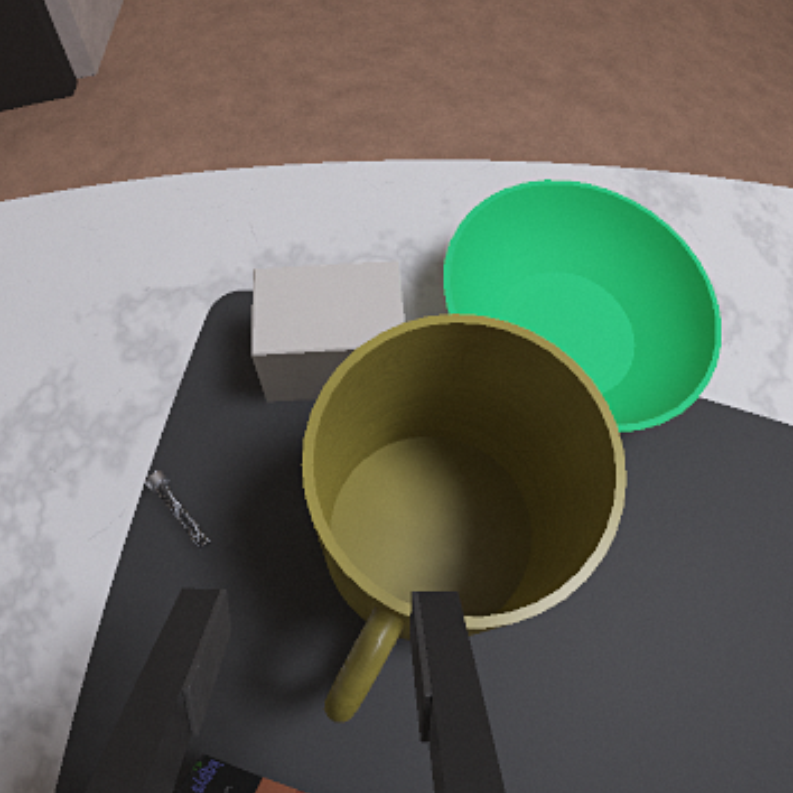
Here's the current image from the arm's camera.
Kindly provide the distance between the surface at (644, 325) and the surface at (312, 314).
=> 16.4 centimeters
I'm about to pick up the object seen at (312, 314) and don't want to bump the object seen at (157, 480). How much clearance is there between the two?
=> 5.6 centimeters
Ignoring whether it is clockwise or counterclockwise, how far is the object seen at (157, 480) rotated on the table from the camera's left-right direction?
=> 49 degrees
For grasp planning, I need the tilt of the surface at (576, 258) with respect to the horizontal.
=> 40 degrees
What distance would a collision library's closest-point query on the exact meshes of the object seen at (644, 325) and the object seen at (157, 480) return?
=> 13.1 centimeters
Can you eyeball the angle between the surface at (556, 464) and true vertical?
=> 0 degrees
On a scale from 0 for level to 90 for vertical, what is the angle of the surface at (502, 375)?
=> 90 degrees
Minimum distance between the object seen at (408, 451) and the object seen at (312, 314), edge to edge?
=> 1.9 centimeters
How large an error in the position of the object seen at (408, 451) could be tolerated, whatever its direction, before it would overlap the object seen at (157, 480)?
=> 4.7 centimeters
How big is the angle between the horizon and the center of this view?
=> 66 degrees
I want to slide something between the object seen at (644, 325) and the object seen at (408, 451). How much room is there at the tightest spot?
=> 0.8 centimeters
